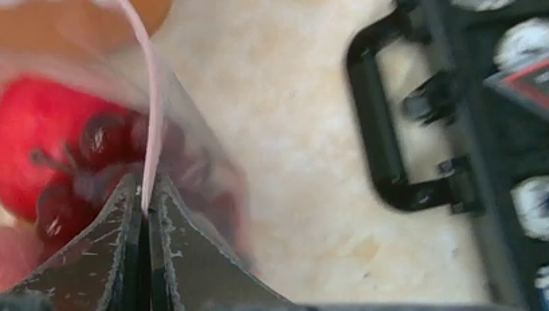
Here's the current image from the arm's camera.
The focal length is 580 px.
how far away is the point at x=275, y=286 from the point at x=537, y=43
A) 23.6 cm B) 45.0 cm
A
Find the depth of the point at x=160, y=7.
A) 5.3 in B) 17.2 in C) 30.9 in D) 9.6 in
B
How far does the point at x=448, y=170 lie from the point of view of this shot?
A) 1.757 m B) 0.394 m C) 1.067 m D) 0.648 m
B
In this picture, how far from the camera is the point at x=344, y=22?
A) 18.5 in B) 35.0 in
A
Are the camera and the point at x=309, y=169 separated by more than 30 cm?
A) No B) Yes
B
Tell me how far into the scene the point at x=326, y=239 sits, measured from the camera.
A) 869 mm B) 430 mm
B
